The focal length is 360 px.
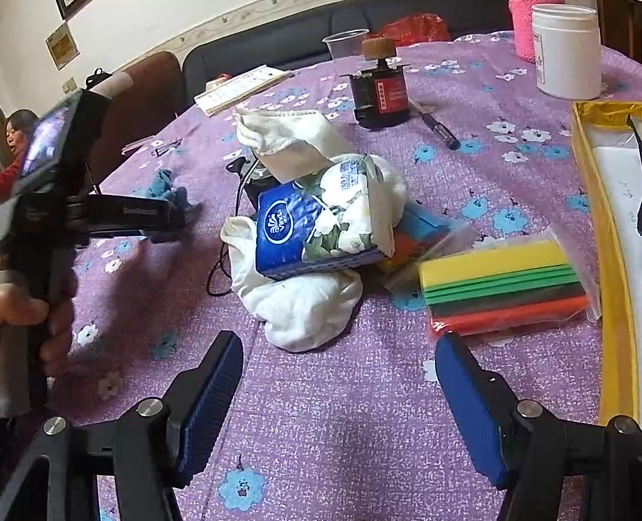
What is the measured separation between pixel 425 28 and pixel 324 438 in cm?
135.5

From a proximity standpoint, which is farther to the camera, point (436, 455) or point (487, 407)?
point (436, 455)

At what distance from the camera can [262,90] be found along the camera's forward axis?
2.064 feet

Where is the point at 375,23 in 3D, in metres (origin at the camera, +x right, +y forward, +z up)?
(0.214, 1.206, 0.970)

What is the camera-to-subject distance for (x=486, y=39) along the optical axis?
1.654 ft

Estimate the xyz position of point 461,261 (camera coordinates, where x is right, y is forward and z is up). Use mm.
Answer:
(71, 170, -1)

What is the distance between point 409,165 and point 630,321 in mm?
220

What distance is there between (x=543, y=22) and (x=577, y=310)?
328mm

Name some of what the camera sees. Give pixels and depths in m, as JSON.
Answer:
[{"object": "black box", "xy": [380, 93], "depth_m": 0.318}, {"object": "white cloth", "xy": [303, 306], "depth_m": 0.176}, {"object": "blue tissue pack", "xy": [314, 226], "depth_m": 0.176}, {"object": "yellow-rimmed tray", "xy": [611, 306], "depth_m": 0.113}, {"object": "towel", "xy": [167, 185], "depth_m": 0.297}]

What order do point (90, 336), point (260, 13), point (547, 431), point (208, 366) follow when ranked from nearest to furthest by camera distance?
point (547, 431), point (208, 366), point (90, 336), point (260, 13)

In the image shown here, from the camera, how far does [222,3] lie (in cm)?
143.7

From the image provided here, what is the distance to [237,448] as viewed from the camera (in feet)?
0.493

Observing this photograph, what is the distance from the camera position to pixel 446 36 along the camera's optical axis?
3.480 ft

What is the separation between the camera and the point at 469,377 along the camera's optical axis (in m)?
0.089

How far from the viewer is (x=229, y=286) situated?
0.783ft

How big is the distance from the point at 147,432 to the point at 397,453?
0.336ft

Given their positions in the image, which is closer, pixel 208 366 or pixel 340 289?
pixel 208 366

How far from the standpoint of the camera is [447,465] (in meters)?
0.119
